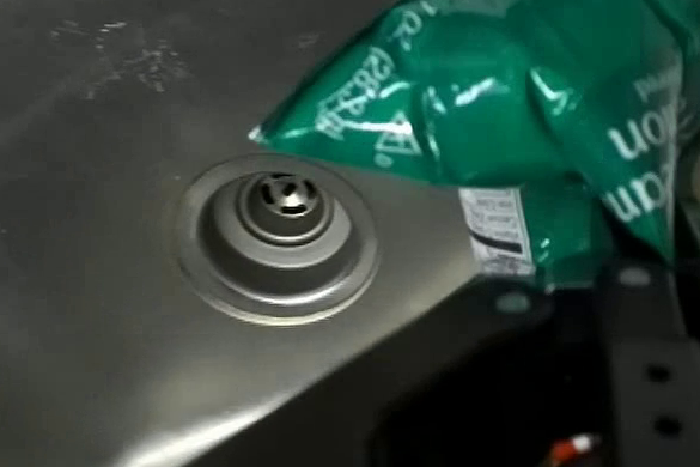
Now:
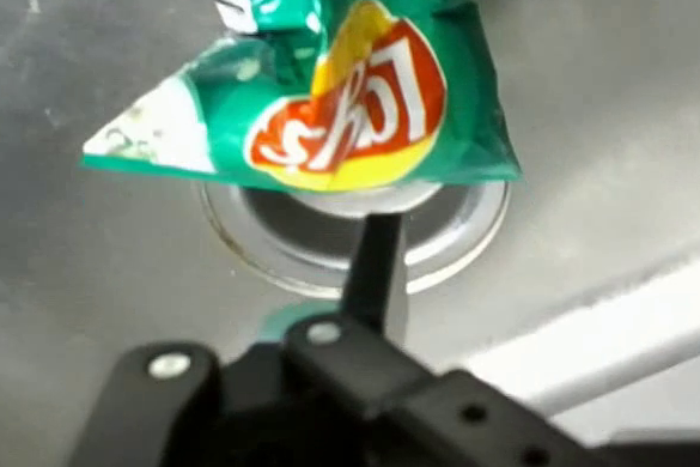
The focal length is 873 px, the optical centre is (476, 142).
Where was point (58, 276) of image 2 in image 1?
[60, 276]
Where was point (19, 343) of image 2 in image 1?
[22, 322]
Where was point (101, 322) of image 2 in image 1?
[81, 316]
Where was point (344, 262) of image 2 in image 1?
[260, 295]
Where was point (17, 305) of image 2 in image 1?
[27, 294]
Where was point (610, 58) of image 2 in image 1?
hidden
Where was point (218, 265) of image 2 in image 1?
[172, 284]
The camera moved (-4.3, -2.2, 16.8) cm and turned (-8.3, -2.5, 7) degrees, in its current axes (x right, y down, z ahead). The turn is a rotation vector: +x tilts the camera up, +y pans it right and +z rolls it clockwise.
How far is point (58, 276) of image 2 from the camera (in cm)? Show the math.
Same point in image 1: (60, 276)
Lens distortion: small
Without the rotation = (60, 276) rotated by (8.3, 2.5, -7) degrees = (123, 193)
Disparity in y = 193 - 276 = -83 px
Pixels from centre = 193 - 142 = 51 px
Depth = (focal length · move down - pixels from centre · move ahead) / disparity = (873 · (-2.2) - 51 · 16.8) / (-83) = (-1920.6 - 856.8) / (-83) = -2777.4 / (-83) = 33.5 cm
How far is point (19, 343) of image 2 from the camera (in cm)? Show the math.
Same point in image 1: (22, 322)
Lens distortion: small
Without the rotation = (22, 322) rotated by (8.3, 2.5, -7) degrees = (95, 240)
Disparity in y = 240 - 343 = -103 px
Pixels from centre = 240 - 142 = 98 px
Depth = (focal length · move down - pixels from centre · move ahead) / disparity = (873 · (-2.2) - 98 · 16.8) / (-103) = (-1920.6 - 1646.4) / (-103) = -3567 / (-103) = 34.6 cm
